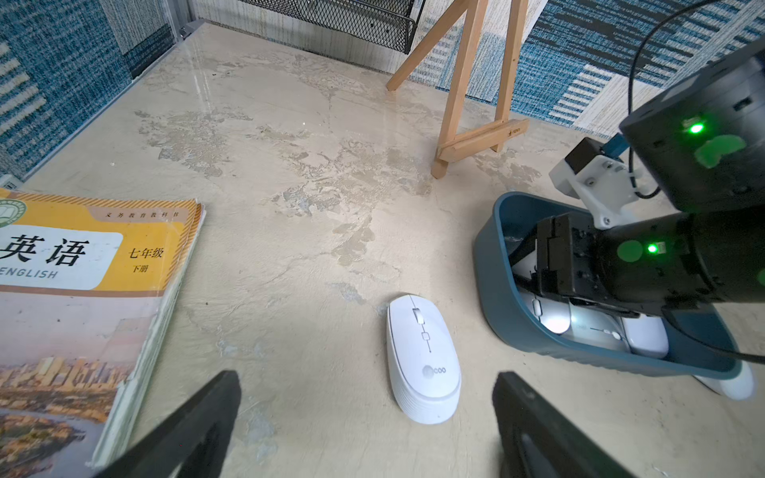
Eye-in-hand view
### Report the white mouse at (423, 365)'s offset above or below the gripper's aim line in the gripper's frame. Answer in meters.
0.095 m down

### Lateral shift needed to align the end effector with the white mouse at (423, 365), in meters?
0.042 m to the right

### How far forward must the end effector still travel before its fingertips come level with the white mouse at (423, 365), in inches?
3.2 in

